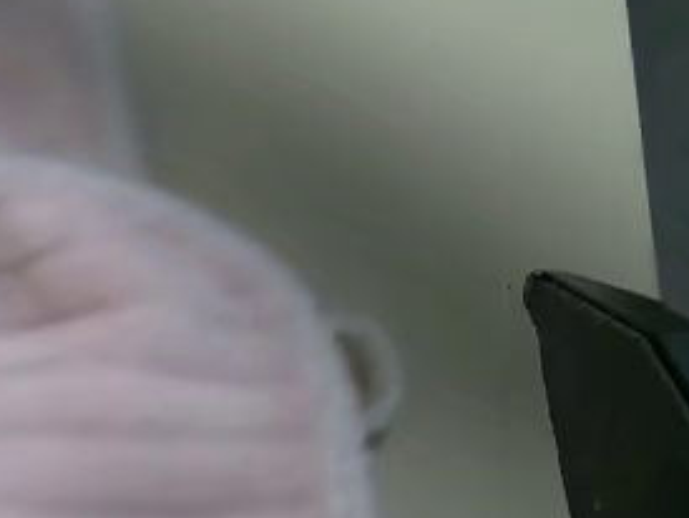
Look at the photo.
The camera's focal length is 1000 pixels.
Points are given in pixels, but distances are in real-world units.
(1) Please estimate how far the spot at pixel (323, 453) lies from the spot at pixel (529, 36).
Solution: 140 mm
(2) Camera distance of the spot at pixel (89, 59)?
Solution: 242 mm
(3) Give me the direct distance from the spot at pixel (315, 54) to the spot at pixel (139, 217).
Solution: 74 mm
